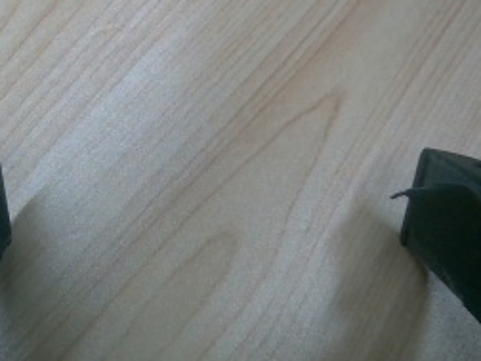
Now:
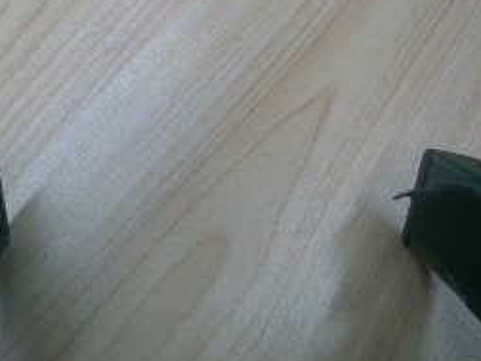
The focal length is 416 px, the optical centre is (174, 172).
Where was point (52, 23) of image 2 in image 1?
[64, 21]
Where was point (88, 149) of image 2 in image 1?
[99, 146]
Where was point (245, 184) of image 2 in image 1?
[255, 182]
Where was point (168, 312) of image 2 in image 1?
[178, 308]
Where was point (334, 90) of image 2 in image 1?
[344, 90]
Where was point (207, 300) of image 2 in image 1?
[216, 297]
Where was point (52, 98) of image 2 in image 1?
[63, 95]
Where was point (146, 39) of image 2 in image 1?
[157, 37]
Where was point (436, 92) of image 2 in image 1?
[445, 93]
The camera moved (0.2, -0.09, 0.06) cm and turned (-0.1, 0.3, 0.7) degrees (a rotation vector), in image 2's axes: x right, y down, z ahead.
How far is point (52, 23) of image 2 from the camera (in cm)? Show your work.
Match in image 1: (64, 21)
Lens distortion: small
Corrected for the turn = (64, 21) rotated by (0.1, -0.3, -0.7) degrees = (60, 21)
Shift in x = 60 - 52 = 8 px, too small to triangulate
Depth by eye ≈ 12.0 cm
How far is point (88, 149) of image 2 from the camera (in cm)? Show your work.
Match in image 1: (99, 146)
Lens distortion: small
Corrected for the turn = (99, 146) rotated by (0.1, -0.3, -0.7) degrees = (96, 146)
Shift in x = 96 - 88 = 8 px, too small to triangulate
Depth by eye ≈ 10.5 cm
